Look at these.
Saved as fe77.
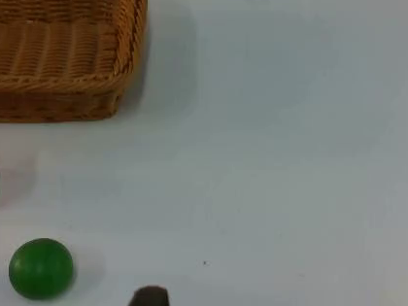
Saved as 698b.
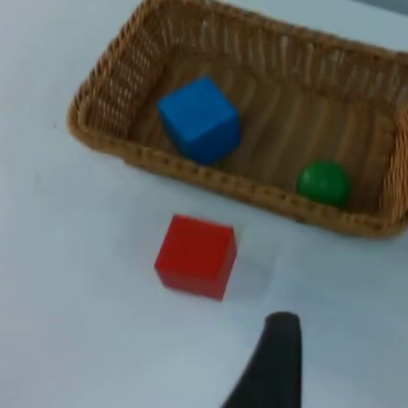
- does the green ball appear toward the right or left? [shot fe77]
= left
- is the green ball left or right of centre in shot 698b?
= right
